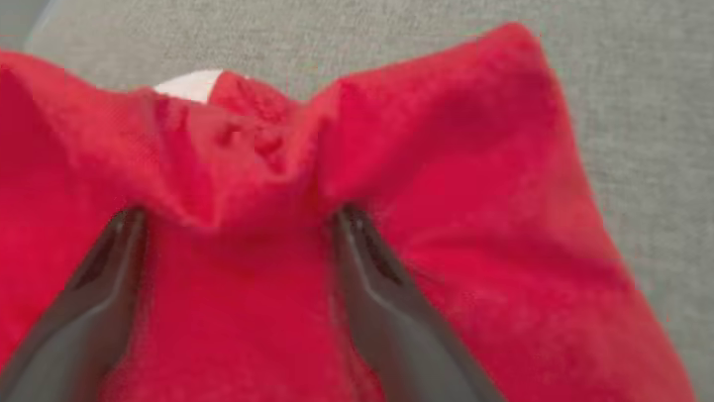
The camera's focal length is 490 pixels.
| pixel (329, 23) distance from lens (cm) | 14.5 |
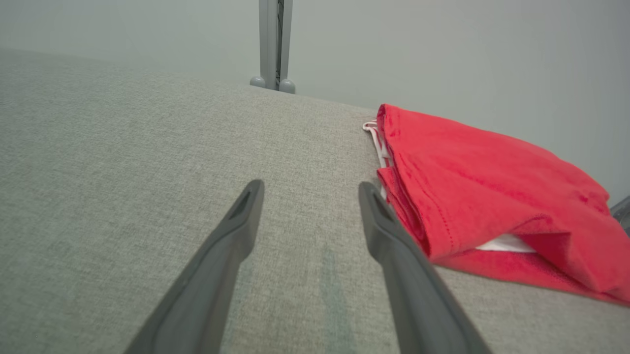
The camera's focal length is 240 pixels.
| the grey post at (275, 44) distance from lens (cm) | 52.8 |
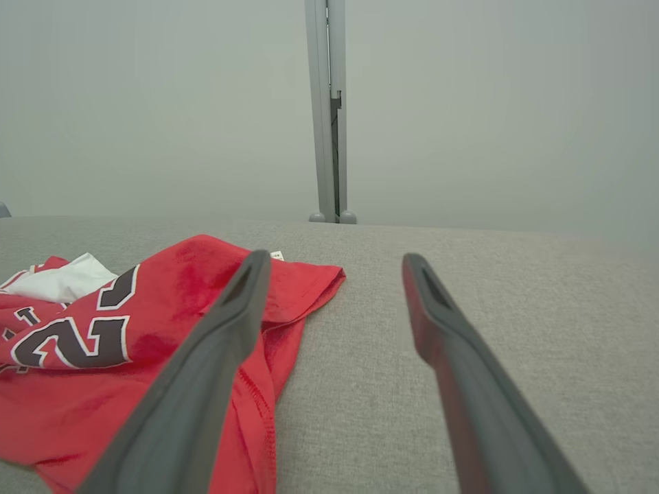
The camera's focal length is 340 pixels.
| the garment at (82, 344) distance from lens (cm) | 23.4 |
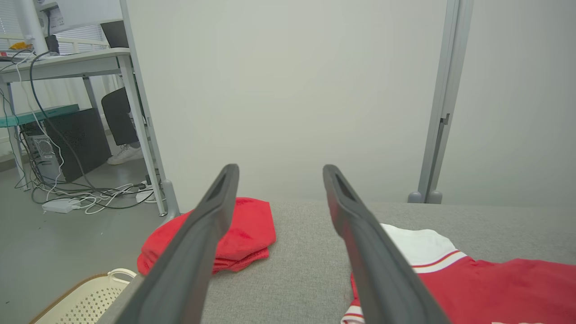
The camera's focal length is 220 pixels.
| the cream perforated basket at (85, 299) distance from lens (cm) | 58.1 |
